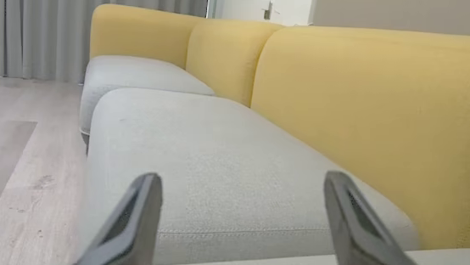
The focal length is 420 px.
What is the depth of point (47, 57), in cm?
322.0
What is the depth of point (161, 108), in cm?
117.2
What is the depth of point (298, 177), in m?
0.776
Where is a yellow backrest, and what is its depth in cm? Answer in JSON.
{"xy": [461, 120], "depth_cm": 73.4}
